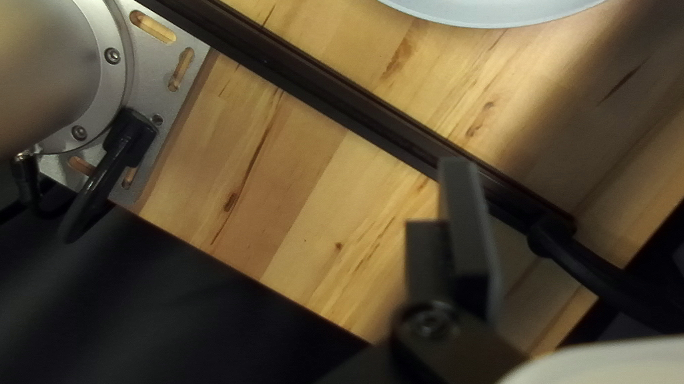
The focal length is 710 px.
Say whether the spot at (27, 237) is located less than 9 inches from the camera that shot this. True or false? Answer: false
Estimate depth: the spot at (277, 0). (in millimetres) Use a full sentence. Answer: In camera coordinates, the spot at (277, 0) has a depth of 402 millimetres.
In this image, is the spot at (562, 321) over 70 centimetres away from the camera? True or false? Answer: false
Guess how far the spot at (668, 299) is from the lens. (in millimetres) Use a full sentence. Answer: From where the picture was taken, the spot at (668, 299) is about 375 millimetres away.
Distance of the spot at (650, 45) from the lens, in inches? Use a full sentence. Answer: From where the picture was taken, the spot at (650, 45) is about 14.9 inches away.
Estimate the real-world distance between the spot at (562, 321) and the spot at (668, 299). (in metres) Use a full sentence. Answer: The distance separating the spot at (562, 321) and the spot at (668, 299) is roughly 0.085 metres.
